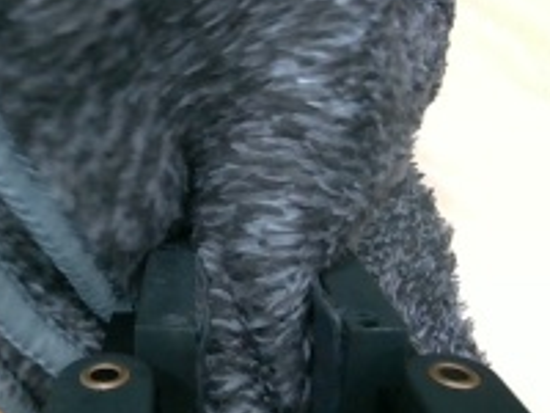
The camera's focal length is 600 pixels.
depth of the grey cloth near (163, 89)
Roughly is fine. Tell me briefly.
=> 85 mm, roughly.
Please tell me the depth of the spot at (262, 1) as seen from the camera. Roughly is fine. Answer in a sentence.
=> Its depth is about 85 mm.
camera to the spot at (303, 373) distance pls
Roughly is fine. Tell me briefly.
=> Approximately 87 mm.
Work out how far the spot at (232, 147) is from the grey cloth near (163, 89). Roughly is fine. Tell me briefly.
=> Just about 13 mm.
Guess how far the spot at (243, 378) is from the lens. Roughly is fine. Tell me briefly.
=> Around 84 mm.
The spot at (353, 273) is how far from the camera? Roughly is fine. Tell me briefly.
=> 90 mm or so.
